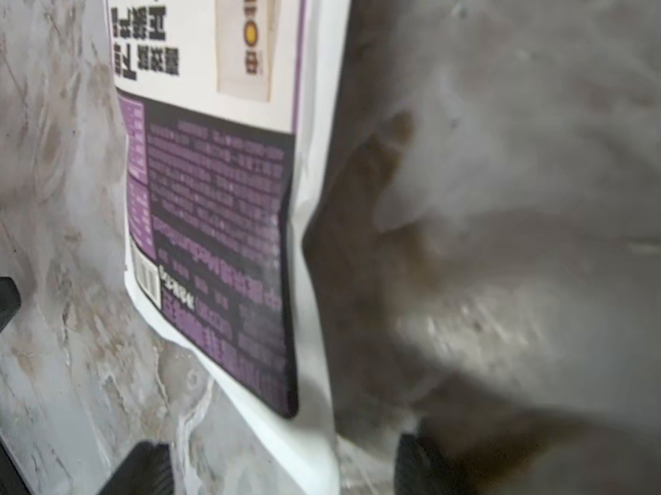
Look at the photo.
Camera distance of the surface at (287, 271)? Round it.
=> 9 cm, roughly.
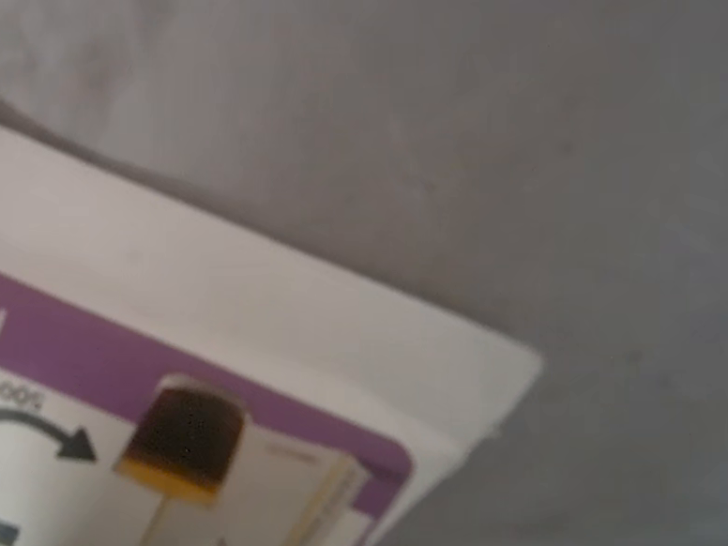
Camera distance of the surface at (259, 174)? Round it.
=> 6 cm, roughly.
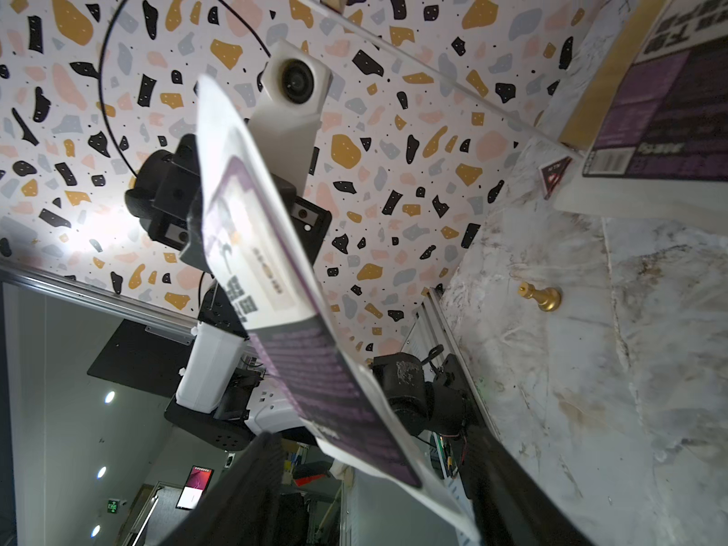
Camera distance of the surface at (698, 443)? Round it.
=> 21 cm, roughly.
